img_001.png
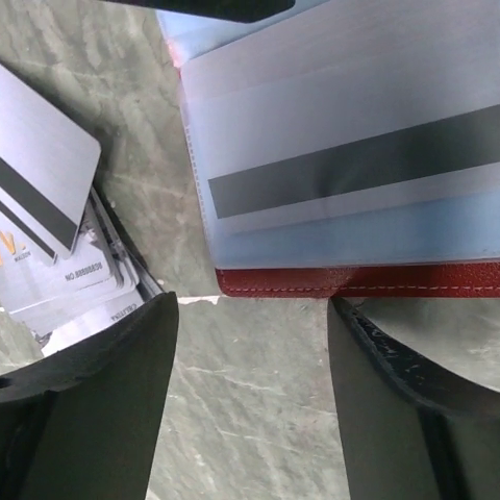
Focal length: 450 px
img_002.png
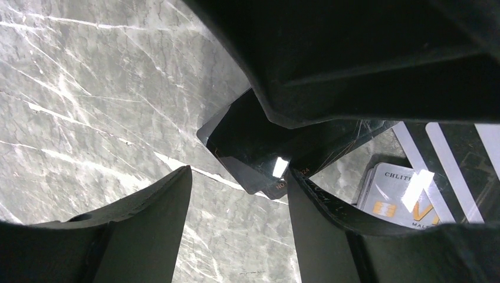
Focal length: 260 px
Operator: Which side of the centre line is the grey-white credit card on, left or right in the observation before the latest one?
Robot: Left
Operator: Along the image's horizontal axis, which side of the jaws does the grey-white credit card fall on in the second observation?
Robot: Right
